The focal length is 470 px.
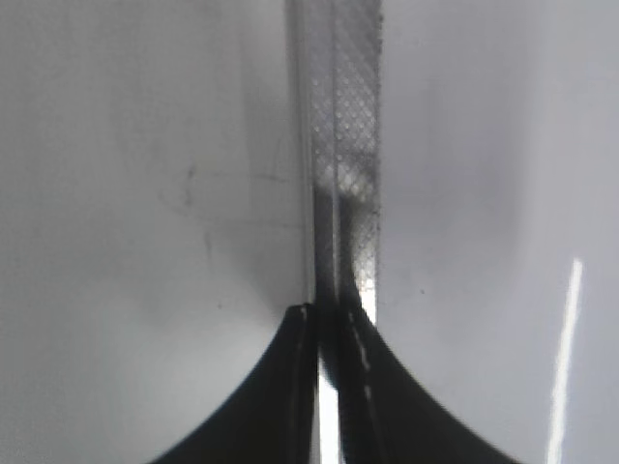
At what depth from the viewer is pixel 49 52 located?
104 mm

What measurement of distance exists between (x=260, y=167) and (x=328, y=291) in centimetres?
3.4

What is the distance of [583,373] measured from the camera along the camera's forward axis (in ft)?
0.453

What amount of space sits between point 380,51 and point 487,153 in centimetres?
3.7

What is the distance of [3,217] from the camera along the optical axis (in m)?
0.112

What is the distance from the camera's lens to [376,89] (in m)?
0.105

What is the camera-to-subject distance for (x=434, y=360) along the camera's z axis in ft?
0.427

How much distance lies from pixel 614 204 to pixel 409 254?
60 millimetres

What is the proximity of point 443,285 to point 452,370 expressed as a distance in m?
0.026

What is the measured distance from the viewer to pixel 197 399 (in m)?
0.132

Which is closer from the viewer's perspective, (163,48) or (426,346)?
(163,48)

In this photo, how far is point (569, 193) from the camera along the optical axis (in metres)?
0.126

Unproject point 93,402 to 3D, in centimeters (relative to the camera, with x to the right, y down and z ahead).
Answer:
(-5.8, 5.0, 12.9)

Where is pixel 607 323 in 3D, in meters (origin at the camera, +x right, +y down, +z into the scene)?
(0.084, 0.030, 0.135)

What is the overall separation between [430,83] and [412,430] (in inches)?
2.90

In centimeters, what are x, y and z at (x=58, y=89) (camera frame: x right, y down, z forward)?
(-5.5, -2.8, 10.6)

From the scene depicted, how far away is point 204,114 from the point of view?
0.366 feet

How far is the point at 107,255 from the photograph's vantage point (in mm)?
117

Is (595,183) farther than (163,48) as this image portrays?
Yes

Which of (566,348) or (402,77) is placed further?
(566,348)

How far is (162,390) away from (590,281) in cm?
11.9
